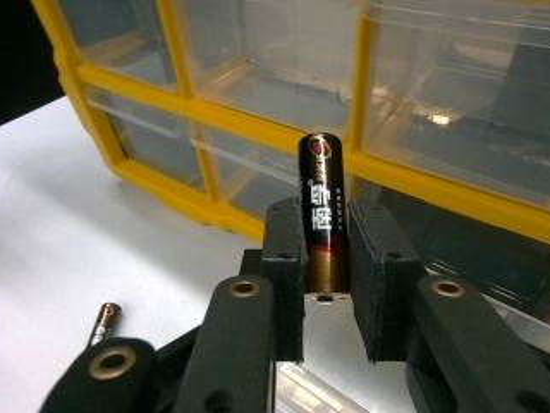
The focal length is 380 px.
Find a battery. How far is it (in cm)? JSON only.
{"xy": [320, 145], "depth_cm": 9.6}
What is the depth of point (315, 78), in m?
0.184
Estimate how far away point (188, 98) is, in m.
0.244
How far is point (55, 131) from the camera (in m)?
0.455
